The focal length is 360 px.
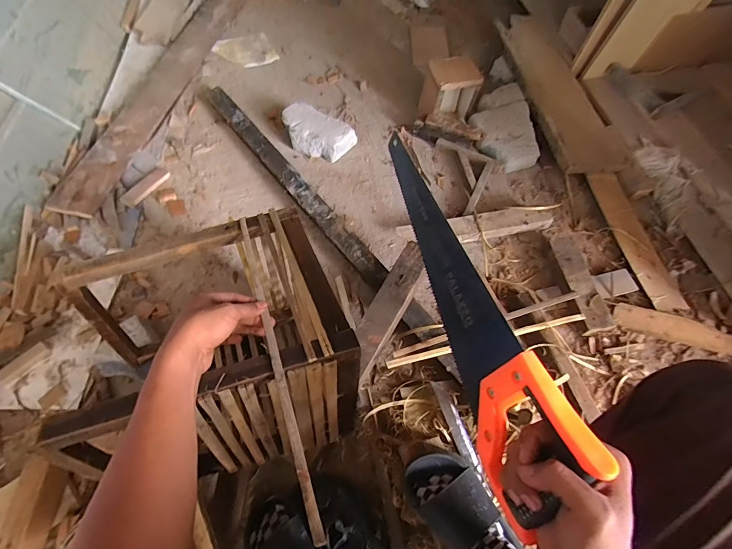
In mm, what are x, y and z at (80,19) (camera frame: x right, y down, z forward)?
(-898, -799, 1129)

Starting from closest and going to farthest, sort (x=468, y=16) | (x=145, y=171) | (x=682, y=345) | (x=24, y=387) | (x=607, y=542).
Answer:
(x=607, y=542)
(x=24, y=387)
(x=682, y=345)
(x=145, y=171)
(x=468, y=16)

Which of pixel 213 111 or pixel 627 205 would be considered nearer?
pixel 627 205

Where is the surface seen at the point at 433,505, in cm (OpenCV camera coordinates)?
(10.7, 36.9, 57.3)

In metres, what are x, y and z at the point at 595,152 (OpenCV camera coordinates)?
(0.660, -0.350, 1.098)

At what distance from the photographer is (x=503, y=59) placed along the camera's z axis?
118.1 centimetres

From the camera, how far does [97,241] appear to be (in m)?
0.893

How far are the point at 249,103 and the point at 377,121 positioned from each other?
41.8 cm

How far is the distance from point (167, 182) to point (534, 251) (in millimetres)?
1009

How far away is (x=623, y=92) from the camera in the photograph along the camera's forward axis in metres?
1.151

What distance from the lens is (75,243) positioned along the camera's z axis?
2.895ft

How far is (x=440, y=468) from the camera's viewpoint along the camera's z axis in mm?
623

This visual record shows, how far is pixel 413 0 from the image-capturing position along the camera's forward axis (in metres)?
1.441

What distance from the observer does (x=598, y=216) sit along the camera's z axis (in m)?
1.040

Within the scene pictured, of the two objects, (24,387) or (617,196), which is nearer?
(24,387)

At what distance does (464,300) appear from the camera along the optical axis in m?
0.370

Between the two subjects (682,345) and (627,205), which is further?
(627,205)

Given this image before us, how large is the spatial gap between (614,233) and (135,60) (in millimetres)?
1549

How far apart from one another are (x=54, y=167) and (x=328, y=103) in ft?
2.613

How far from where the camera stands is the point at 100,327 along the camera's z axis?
58.8 cm

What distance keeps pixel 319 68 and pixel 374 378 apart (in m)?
1.056

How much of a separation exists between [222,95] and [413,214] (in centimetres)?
97.4

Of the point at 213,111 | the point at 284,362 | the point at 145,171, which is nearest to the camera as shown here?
the point at 284,362
